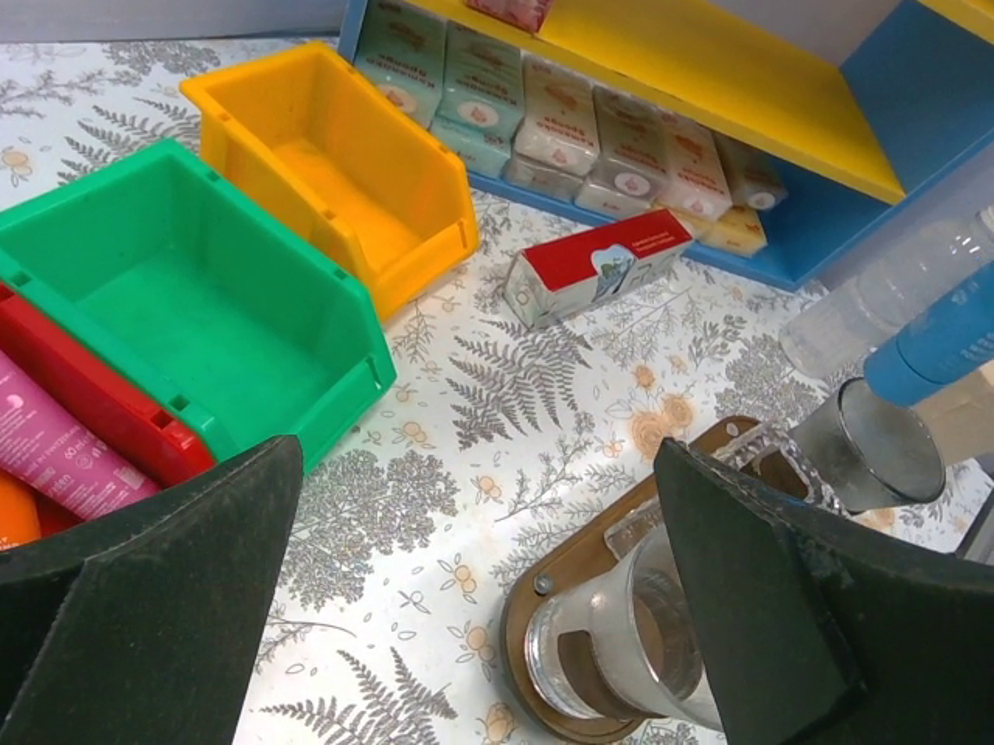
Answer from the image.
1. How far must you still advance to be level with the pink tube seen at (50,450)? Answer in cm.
5.9 cm more.
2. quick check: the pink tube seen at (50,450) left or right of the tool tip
My answer: left.
